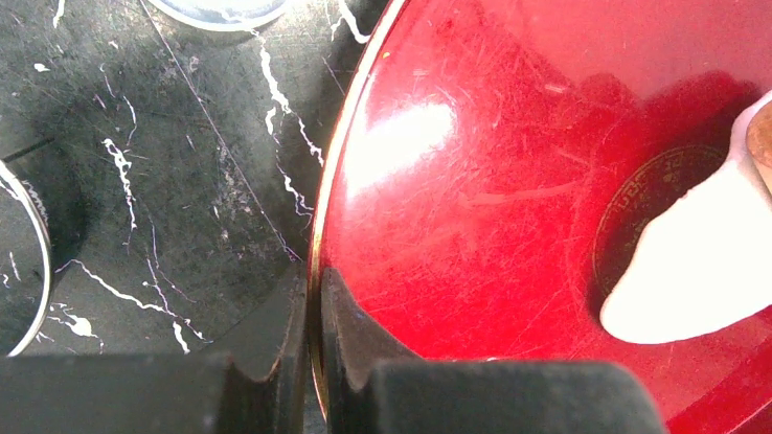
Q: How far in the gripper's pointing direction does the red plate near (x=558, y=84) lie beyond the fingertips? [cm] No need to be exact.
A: Around 4 cm forward.
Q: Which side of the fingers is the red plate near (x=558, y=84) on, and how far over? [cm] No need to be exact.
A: Approximately 8 cm to the right.
